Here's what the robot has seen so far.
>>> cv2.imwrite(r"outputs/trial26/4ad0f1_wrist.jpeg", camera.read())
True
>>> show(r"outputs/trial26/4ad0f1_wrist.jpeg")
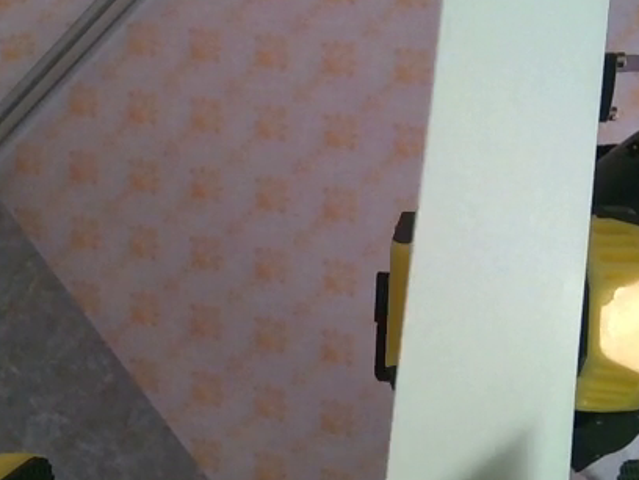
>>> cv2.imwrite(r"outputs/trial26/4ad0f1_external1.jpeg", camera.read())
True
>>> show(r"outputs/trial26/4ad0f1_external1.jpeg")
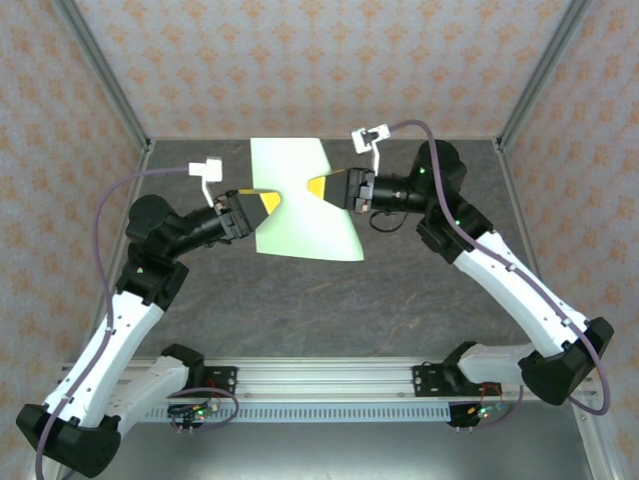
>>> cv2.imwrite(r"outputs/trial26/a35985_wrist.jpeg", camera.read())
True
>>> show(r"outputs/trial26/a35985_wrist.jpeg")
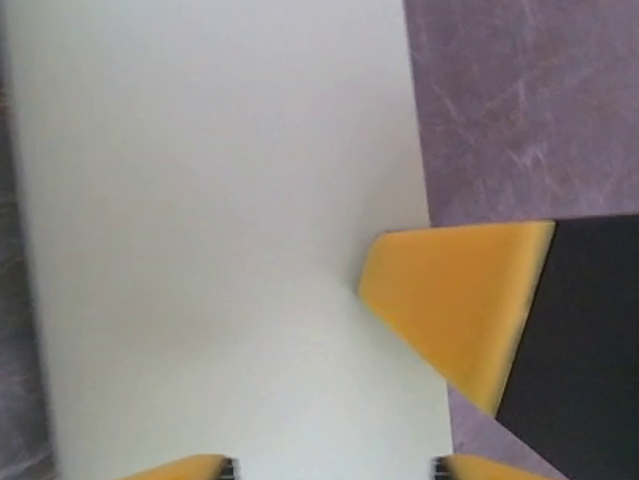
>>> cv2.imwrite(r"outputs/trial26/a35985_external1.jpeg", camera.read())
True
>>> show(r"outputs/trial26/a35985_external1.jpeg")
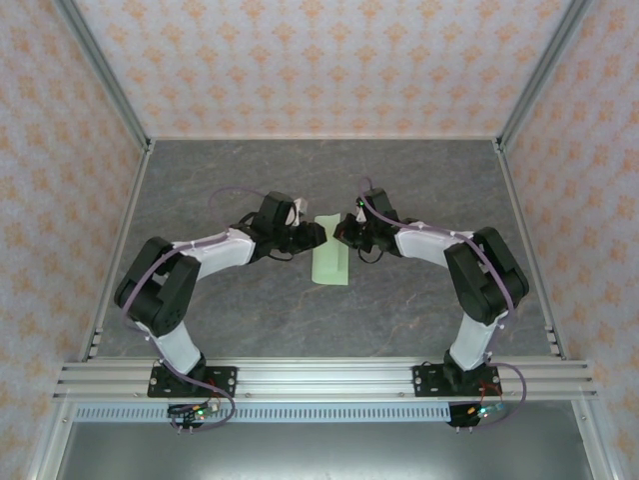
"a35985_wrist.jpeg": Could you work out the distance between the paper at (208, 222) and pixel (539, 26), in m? 0.202 m
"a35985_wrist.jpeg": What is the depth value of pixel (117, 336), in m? 0.141 m
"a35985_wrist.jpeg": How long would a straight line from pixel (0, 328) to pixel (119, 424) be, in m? 0.034 m
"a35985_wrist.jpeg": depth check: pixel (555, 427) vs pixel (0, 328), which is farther pixel (0, 328)
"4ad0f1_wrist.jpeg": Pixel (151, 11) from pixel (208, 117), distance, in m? 0.170 m
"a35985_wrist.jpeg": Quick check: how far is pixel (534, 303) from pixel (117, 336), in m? 0.091 m
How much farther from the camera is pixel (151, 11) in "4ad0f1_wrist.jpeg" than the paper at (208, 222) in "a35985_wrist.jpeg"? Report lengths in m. 0.704 m
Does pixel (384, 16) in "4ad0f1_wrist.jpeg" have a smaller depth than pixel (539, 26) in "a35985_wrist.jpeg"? no
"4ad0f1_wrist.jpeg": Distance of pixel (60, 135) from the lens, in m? 0.897 m
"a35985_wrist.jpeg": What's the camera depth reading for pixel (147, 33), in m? 0.139 m
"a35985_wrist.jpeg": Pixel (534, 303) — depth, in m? 0.103 m
